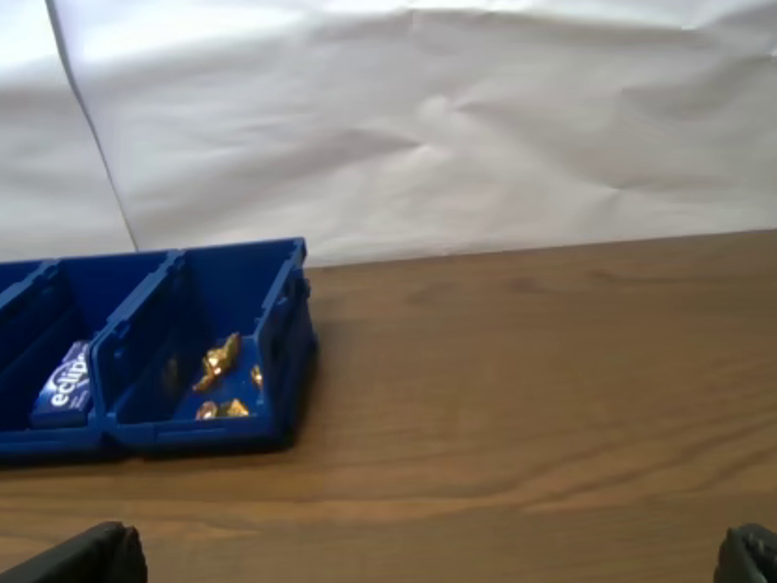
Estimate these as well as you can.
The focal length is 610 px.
In the photo, the blue three-compartment tray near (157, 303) is found to the left of the gripper.
In the gripper's forward direction, the gap from the tips to the blue three-compartment tray measures 0.30 meters.
